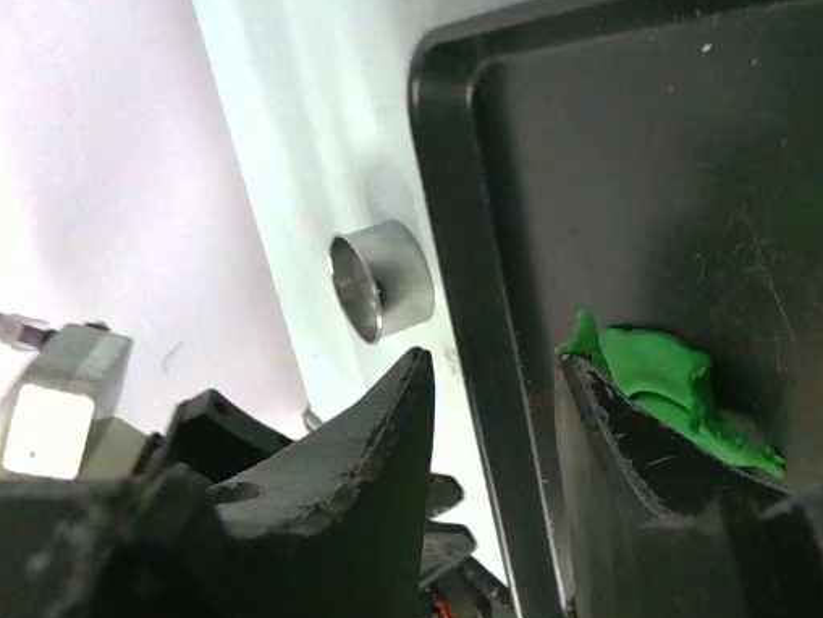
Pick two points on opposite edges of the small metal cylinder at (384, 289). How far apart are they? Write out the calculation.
Physical size ≈ 6.2 cm
Edge pixels: (364, 228), (399, 331)
Size in the image = √((399 - 364)² + (331 - 228)²) = 109 px
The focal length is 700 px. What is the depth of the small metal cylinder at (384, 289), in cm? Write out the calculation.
Depth = focal length · physical size / size in the image = 700 · 6.2 / 109 = 39.8 cm
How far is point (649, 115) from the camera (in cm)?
22.1
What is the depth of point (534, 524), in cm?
35.6
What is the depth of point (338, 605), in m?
0.073
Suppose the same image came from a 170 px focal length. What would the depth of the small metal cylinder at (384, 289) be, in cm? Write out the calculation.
Depth = focal length · physical size / size in the image = 170 · 6.2 / 109 = 9.7 cm
